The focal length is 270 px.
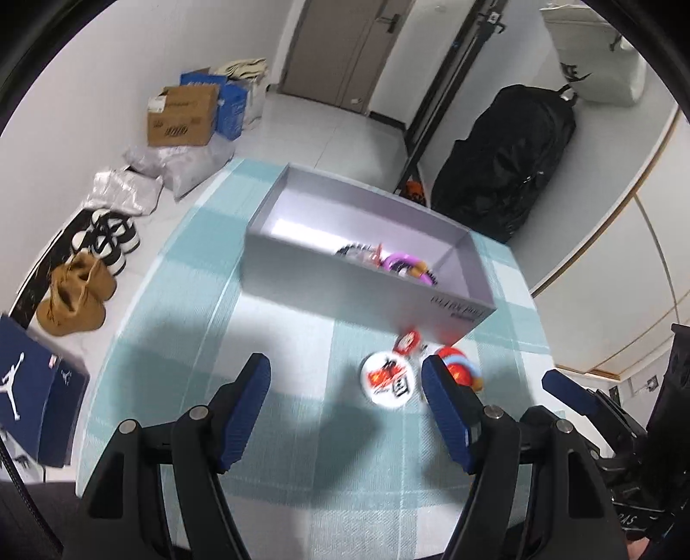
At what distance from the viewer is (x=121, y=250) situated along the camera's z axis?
0.557 metres

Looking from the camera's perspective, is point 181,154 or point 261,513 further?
point 181,154

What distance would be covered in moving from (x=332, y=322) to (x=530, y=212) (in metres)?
0.553

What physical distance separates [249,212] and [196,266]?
8.2cm

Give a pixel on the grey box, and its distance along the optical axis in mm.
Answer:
(457, 312), 178 mm

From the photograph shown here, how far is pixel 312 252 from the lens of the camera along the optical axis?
0.490 feet

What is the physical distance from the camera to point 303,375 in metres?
0.165

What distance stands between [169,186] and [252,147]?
0.532 metres

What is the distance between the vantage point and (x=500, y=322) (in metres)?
0.262

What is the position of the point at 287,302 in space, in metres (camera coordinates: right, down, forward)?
(-0.041, 0.006, 0.188)

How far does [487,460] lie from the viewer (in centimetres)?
5.2

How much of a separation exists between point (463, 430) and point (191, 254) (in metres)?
0.212

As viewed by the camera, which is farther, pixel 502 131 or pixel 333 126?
pixel 333 126

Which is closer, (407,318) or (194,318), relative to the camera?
(194,318)

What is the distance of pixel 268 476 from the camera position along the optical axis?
0.392 feet

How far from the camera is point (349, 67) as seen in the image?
1.649m

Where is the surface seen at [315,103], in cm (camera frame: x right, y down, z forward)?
(-25.1, -167.3, 188.3)

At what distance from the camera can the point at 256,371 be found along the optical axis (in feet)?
0.317

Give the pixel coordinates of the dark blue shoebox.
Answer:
[26,388]
